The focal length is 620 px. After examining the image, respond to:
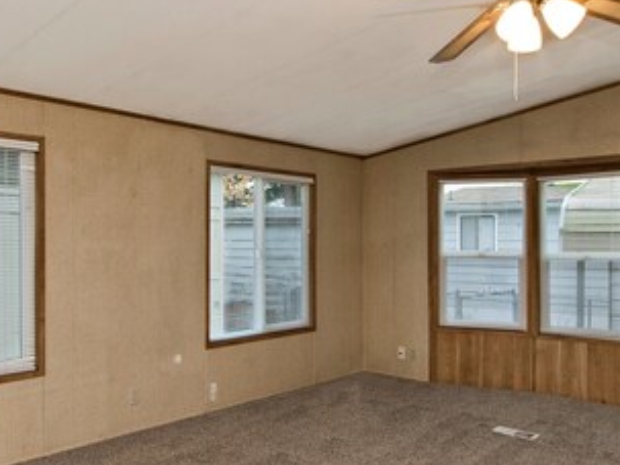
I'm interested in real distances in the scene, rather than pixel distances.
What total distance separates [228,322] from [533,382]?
280 cm

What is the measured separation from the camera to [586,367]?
5.25 metres

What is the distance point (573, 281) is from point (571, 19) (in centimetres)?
362

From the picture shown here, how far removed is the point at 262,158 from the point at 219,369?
73.7 inches

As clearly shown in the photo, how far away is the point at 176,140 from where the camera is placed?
4865 millimetres

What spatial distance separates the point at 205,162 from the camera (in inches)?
200

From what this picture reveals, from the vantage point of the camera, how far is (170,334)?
4781 mm

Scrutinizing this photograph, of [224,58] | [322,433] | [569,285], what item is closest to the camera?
[224,58]

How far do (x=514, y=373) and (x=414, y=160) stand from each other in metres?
2.28

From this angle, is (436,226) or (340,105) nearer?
(340,105)

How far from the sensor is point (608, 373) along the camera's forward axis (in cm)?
512

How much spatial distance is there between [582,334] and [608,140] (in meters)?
1.69

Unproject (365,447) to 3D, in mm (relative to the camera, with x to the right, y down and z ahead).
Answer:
(378, 1448, 4130)

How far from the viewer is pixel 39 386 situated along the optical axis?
401cm

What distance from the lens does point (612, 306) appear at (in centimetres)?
522

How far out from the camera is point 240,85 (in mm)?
4136

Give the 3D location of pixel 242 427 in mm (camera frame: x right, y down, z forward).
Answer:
(-496, 1454, 4619)

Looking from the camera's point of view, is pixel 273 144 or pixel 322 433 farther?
pixel 273 144

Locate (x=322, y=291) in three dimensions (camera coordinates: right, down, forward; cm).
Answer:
(13, 59, 615)

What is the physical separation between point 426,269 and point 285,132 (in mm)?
1976

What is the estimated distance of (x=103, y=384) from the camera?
4341mm

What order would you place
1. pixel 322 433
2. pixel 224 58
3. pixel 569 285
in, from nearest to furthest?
pixel 224 58 < pixel 322 433 < pixel 569 285

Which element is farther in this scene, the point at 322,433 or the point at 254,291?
the point at 254,291
